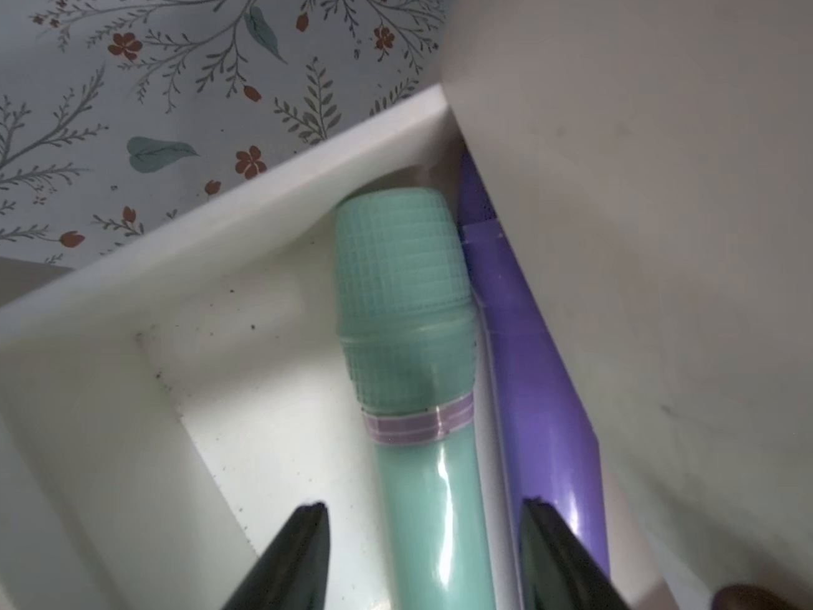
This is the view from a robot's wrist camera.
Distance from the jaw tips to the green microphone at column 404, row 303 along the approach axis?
Still 43 millimeters.
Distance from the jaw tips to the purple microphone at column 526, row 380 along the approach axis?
Still 43 millimeters.
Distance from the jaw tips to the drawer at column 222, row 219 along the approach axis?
Still 19 millimeters.
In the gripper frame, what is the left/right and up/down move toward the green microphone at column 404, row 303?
Go 4 millimeters to the left and 30 millimeters up.
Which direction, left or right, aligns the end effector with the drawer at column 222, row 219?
Confirmed: left.
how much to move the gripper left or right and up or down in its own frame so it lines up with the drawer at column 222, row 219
The alignment correction needed for the drawer at column 222, row 219 in gripper coordinates is 40 millimeters to the left and 62 millimeters up.
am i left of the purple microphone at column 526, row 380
Yes
